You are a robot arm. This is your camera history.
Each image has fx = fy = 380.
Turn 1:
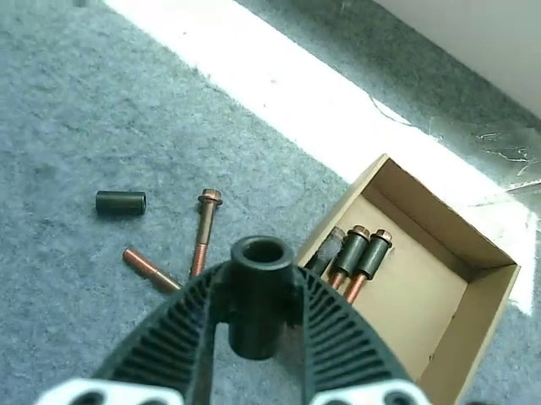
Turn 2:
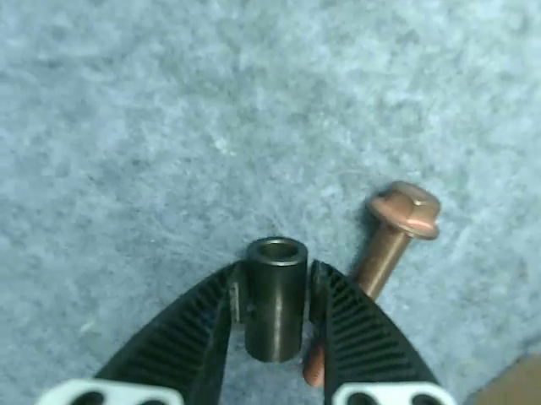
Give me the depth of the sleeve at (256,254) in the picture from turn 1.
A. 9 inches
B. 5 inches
B. 5 inches
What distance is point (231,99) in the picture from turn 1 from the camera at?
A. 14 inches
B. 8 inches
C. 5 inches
A. 14 inches
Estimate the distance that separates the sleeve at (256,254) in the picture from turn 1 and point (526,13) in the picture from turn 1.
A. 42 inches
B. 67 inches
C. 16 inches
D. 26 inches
C. 16 inches
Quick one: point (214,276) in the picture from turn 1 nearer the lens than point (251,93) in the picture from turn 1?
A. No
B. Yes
B. Yes
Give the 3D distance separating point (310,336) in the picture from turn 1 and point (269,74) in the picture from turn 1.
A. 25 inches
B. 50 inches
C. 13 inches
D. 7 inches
C. 13 inches
